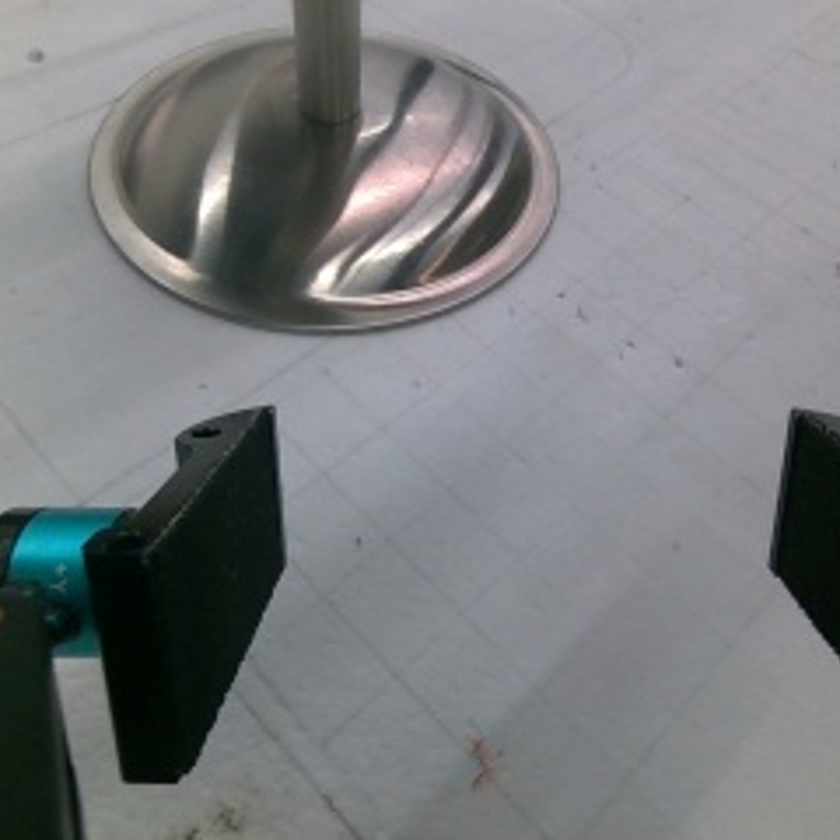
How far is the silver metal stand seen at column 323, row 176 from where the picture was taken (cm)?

Around 23.4 cm

